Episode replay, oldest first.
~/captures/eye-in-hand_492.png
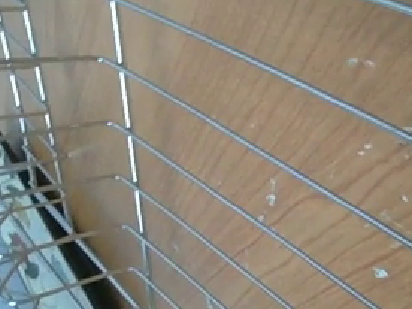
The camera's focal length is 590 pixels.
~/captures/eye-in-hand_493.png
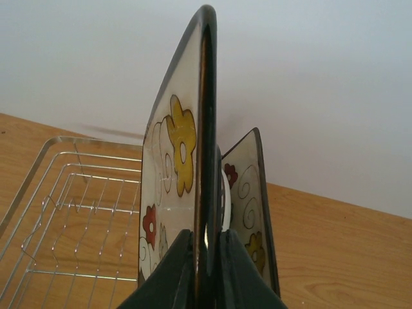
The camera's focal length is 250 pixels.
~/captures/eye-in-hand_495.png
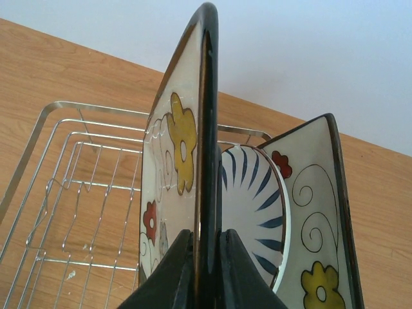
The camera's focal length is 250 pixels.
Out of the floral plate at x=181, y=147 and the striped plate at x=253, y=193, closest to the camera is the floral plate.
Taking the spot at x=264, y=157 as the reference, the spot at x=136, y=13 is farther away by 0.130 m.
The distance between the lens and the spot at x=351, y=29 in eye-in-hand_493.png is 0.279 m.
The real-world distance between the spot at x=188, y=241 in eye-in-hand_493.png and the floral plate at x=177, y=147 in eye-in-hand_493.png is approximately 0.049 m.
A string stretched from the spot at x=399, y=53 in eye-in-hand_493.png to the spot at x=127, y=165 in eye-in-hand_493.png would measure 0.477 m.
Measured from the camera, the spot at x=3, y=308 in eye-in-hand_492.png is 0.779 m away.
